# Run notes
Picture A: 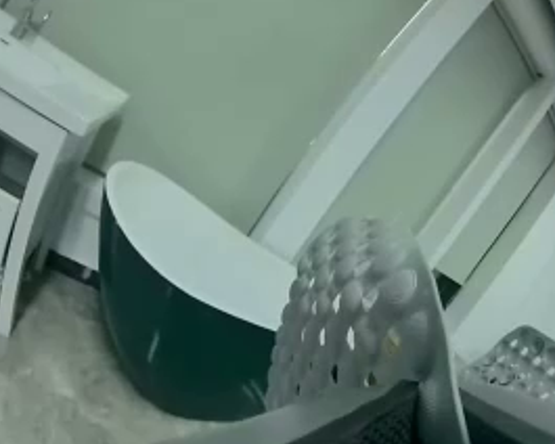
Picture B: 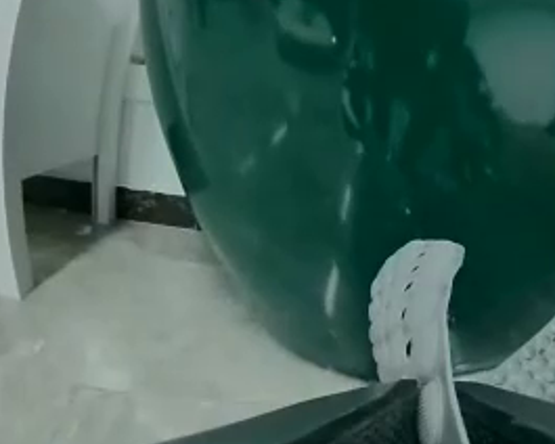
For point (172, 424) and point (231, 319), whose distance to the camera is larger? point (231, 319)
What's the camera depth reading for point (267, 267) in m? 0.40 m
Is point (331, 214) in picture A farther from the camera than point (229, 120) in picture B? yes
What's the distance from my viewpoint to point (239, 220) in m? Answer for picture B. 0.38 m
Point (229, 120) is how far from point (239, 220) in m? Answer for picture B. 0.11 m
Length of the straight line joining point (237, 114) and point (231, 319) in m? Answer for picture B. 0.40 m
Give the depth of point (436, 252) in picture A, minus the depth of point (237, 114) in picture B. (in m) 1.59 m
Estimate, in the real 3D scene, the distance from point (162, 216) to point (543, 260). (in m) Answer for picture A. 3.08 m
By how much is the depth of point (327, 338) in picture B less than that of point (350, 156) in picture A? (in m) 1.14 m
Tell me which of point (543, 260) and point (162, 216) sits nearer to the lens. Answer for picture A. point (162, 216)
